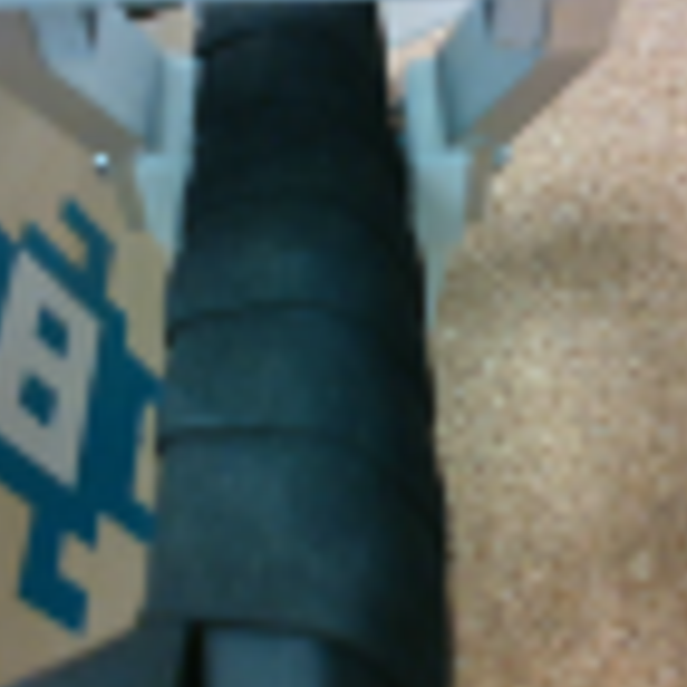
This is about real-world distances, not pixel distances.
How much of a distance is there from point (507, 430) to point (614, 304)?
0.157 ft

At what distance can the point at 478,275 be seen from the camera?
319mm

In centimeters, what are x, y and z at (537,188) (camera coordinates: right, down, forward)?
(6.3, -5.0, 32.9)

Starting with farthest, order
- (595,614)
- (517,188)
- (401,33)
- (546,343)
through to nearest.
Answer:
(401,33) > (517,188) > (546,343) > (595,614)

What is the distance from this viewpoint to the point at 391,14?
15.75 inches

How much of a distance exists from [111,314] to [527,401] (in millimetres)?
130

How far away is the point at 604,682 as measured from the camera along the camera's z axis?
0.230 meters

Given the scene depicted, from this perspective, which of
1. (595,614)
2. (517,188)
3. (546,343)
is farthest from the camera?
(517,188)

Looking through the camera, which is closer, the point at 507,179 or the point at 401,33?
the point at 507,179

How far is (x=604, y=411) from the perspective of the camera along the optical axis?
270mm

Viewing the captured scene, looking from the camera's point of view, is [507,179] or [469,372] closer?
[469,372]

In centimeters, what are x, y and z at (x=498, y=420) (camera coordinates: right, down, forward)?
(4.3, 2.2, 28.4)

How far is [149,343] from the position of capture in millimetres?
206

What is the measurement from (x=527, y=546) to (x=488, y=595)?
1.6cm

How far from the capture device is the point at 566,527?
25.6cm

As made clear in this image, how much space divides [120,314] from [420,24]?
9.63 inches

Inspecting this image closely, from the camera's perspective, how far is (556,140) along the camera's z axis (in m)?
0.339

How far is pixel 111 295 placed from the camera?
200mm

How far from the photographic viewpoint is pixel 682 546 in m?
0.239

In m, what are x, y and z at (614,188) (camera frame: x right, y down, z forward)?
(0.084, -0.048, 0.314)

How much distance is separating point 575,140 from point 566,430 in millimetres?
111

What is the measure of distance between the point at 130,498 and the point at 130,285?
0.043m

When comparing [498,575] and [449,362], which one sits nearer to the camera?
[498,575]
